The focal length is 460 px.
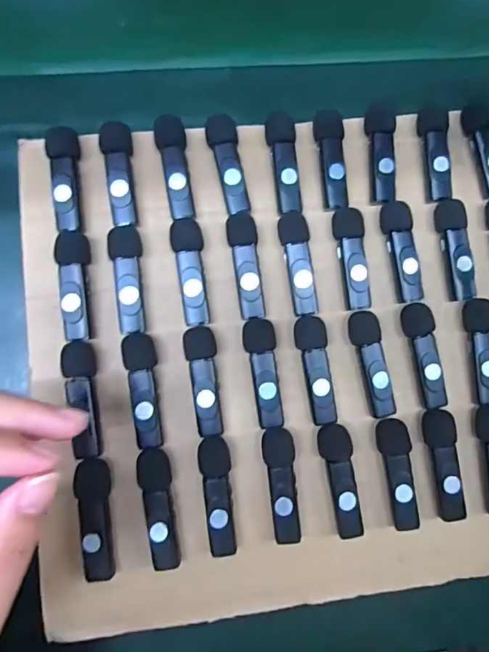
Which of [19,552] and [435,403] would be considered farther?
[435,403]

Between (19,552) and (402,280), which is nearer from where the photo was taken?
(19,552)

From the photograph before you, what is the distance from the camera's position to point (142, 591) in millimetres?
274

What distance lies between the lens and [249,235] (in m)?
0.28

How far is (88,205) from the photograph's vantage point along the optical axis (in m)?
0.29

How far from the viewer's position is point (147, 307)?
0.28 meters

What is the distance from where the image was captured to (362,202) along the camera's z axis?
11.70 inches

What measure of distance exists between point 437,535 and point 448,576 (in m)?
0.03

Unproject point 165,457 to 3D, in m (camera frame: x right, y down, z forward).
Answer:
(-0.046, 0.076, 0.276)

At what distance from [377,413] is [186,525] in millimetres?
132

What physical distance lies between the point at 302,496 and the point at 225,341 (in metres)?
0.10

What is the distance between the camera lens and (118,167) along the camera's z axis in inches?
10.94

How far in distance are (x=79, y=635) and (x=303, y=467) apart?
0.16 meters

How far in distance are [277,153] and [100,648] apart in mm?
328

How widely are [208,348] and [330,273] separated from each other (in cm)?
9.2

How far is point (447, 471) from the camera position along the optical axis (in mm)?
273

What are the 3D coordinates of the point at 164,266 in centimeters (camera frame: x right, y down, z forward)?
(-5.0, -3.8, 29.2)

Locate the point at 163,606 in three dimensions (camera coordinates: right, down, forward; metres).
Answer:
(-0.046, 0.160, 0.275)

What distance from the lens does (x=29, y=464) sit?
15.9 cm

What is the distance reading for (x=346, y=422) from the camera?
0.938 feet

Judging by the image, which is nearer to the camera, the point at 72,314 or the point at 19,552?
the point at 19,552
